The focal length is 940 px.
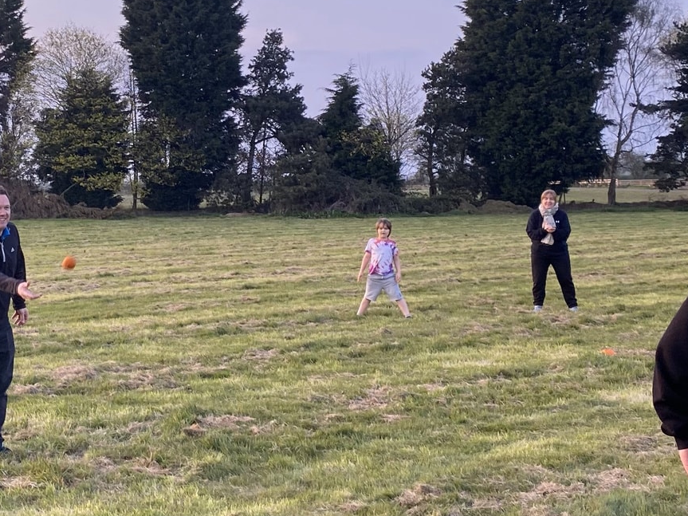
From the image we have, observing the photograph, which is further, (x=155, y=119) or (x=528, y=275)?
(x=155, y=119)

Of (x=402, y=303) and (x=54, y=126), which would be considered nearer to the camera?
(x=402, y=303)

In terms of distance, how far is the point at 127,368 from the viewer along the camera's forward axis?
9443 mm

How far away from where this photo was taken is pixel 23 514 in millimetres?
5262

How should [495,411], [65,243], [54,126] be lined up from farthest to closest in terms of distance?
1. [54,126]
2. [65,243]
3. [495,411]

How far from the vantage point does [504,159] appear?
43298mm

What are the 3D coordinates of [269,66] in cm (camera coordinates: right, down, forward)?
(-360, -912, 4444)

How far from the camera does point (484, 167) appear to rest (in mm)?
43949

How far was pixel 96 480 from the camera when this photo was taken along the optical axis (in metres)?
6.00

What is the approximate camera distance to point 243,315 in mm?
12912

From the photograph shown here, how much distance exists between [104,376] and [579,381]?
4.57m

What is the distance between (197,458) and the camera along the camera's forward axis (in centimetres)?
651

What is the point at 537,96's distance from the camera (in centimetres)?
4255

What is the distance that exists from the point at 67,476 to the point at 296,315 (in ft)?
23.1

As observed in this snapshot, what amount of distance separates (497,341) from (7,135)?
34298 millimetres

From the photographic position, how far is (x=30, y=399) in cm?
800

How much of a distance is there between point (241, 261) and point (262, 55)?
25.8m

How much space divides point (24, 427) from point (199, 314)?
19.3ft

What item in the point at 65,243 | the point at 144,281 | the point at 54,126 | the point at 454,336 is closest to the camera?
the point at 454,336

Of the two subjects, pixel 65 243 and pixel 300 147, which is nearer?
pixel 65 243

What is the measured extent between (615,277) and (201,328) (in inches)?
341

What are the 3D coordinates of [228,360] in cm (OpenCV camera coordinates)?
(-125, 110, 1001)

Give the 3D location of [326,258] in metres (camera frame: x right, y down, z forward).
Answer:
(-0.42, 0.02, 21.01)
